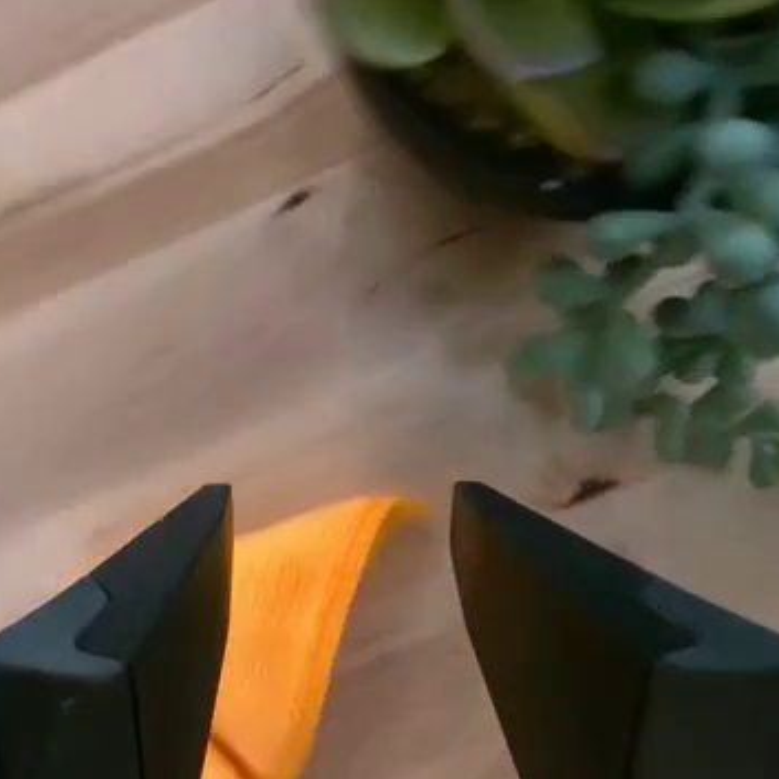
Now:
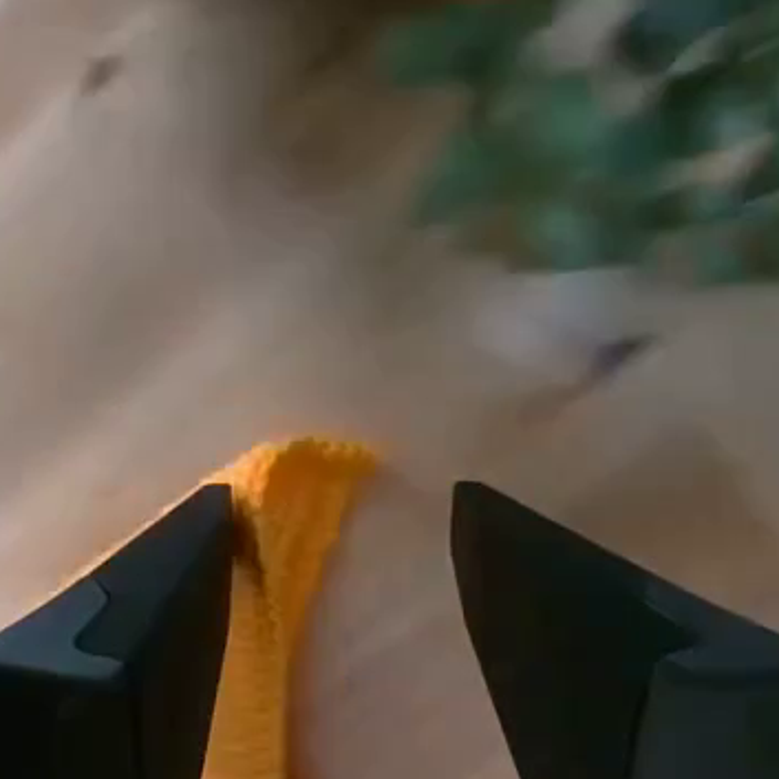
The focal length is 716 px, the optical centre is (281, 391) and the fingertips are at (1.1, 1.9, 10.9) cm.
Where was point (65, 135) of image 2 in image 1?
[256, 232]
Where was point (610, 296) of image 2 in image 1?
[599, 449]
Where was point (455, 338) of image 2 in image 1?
[491, 450]
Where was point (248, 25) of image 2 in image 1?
[412, 197]
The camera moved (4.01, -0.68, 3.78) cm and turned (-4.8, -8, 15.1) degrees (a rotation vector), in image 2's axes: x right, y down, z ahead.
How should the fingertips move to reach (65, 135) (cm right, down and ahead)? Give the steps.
In image 1: (256, 232)
Lens distortion: small
Without the rotation = (256, 232) rotated by (4.8, 8, -15.1) degrees = (306, 167)
Parallax in x = 306 - 65 = 241 px
Pixels from centre = 306 - 281 = 25 px
Depth = (focal length × move right - pixels from centre × move ahead) / parallax = (716 × 4.01 - 25 × 3.78) / 241 = (2871.16 - 94.5) / 241 = 2776.66 / 241 = 11.5 cm
Right of the camera = (x - centre x) × depth / focal length = (65 - 281) × 11.5 / 716 = -3.5 cm
Down from the camera = (y - centre y) × depth / focal length = (135 - 391) × 11.5 / 716 = -4.1 cm
From the fingertips = (right, down, depth) - fingertips = (-3.5, -4.1, 11.5) - (1.1, 1.9, 10.9) = (-4.6, -6.0, 0.6) cm
Between the fingers? no
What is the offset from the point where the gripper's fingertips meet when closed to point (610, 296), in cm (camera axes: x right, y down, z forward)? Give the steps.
In image 1: (599, 449)
Lens distortion: small
Without the rotation = (599, 449) rotated by (4.8, 8, -15.1) degrees = (724, 286)
Parallax in x = 724 - 610 = 114 px
Pixels from centre = 724 - 281 = 443 px
Depth = (focal length × move right - pixels from centre × move ahead) / parallax = (716 × 4.01 - 443 × 3.78) / 114 = (2871.16 - 1674.54) / 114 = 1196.62 / 114 = 10.5 cm
Right of the camera = (x - centre x) × depth / focal length = (610 - 281) × 10.5 / 716 = 4.8 cm
Down from the camera = (y - centre y) × depth / focal length = (296 - 391) × 10.5 / 716 = -1.4 cm
From the fingertips = (right, down, depth) - fingertips = (4.8, -1.4, 10.5) - (1.1, 1.9, 10.9) = (3.7, -3.3, -0.4) cm
Between the fingers? no
